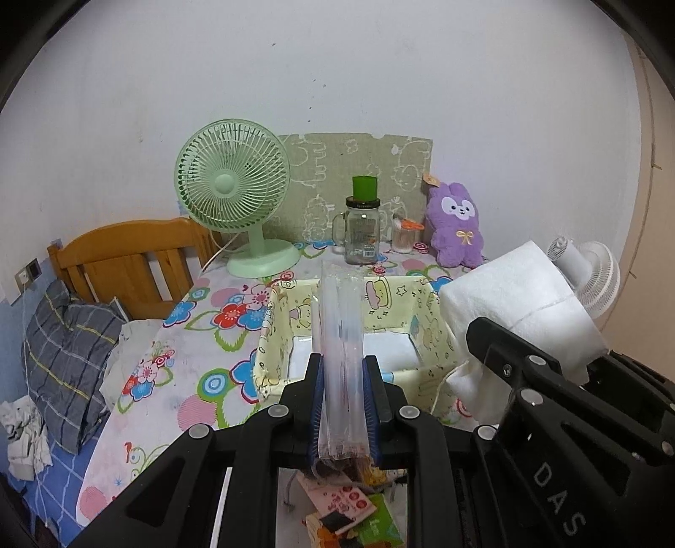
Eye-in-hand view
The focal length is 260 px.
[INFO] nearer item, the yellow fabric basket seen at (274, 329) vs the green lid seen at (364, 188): The yellow fabric basket.
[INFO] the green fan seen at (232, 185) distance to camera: 15 inches.
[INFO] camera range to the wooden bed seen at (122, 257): 25 inches.
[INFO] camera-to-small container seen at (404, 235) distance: 23 inches.
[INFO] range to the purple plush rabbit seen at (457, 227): 21 inches.
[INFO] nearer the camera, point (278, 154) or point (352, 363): Point (352, 363).
